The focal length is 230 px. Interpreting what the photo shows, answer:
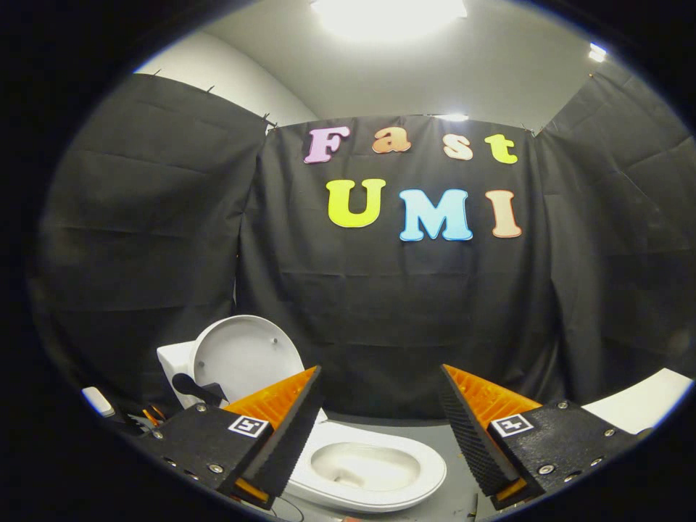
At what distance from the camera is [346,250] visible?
1174 millimetres

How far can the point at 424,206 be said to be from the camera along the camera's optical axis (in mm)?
1104

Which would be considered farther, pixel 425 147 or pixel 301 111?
pixel 301 111

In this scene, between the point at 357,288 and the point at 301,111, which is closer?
the point at 357,288

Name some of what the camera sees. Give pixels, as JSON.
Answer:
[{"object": "white tank", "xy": [175, 367]}]

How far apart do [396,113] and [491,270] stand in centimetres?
249.0

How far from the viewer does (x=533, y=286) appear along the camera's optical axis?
34.37 inches

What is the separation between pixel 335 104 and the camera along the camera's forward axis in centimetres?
217.2

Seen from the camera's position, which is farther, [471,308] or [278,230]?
[278,230]

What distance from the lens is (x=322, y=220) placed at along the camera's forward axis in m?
1.214

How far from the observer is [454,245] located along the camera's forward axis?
1.043 metres

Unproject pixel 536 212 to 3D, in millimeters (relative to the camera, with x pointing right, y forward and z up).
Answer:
(961, 891, 305)

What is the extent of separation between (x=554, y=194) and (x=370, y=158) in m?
1.041

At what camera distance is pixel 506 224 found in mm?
973

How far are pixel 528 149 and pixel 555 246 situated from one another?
735mm

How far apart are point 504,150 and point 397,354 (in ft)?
4.837

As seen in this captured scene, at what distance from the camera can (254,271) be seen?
122.4cm

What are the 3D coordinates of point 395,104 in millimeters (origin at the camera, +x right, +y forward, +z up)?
(443, 2072, 2101)
